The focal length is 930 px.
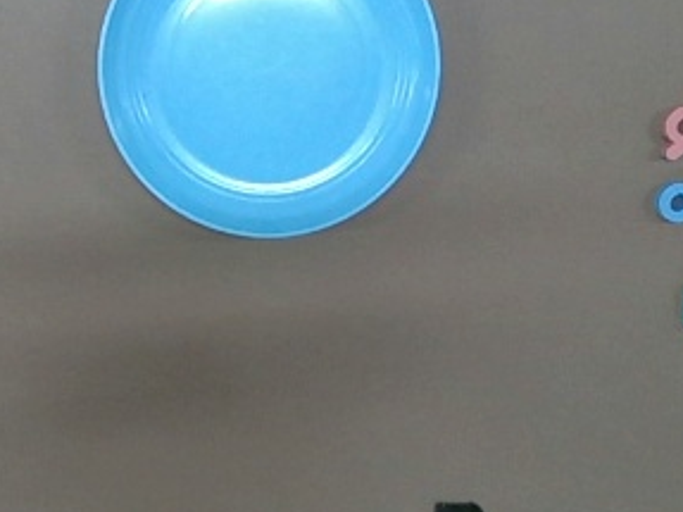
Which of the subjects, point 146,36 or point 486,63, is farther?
point 486,63

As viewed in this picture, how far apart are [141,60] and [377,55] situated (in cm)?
14.0

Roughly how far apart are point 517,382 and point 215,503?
0.21 metres

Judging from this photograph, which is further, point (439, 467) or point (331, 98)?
point (439, 467)

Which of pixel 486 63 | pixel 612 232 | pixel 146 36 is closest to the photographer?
pixel 146 36

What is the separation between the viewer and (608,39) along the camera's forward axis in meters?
0.57

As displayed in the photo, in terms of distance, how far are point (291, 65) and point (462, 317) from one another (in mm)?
194

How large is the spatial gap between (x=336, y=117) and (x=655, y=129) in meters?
0.20

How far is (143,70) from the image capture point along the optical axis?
0.53 meters

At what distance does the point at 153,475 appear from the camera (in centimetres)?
60.4

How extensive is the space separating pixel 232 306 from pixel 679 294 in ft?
0.93

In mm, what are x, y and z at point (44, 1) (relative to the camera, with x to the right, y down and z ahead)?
(-177, -152, 523)

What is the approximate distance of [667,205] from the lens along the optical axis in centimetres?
60.2

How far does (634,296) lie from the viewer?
2.023ft

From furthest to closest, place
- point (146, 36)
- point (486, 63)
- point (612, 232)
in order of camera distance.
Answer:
1. point (612, 232)
2. point (486, 63)
3. point (146, 36)

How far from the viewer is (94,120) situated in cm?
54.4

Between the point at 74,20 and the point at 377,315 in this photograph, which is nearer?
the point at 74,20

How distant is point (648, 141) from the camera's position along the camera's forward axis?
23.36 inches

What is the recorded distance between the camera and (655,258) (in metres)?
0.61

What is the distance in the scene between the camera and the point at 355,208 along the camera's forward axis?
0.56 m

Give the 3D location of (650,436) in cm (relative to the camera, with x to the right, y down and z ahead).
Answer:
(19.9, 11.6, 64.2)

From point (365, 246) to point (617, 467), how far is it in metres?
0.23

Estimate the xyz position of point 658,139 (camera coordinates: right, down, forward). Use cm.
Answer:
(19.4, -7.3, 59.4)
